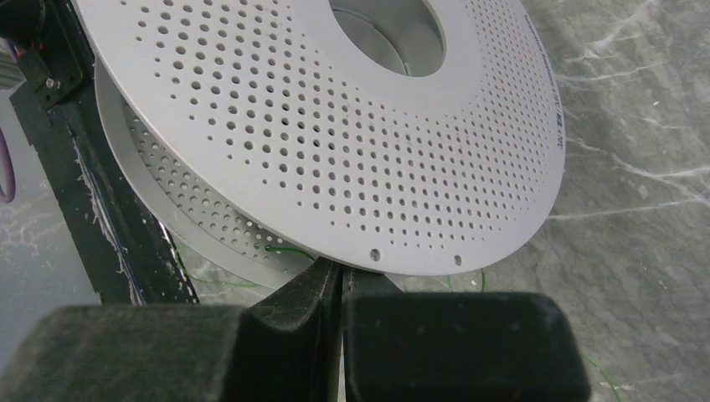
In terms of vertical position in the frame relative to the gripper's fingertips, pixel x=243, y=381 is further down.
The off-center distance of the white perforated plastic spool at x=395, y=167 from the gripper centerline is 16 millimetres right.
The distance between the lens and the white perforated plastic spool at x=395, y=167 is 112 millimetres.
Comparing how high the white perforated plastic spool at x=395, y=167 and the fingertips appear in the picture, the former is higher.
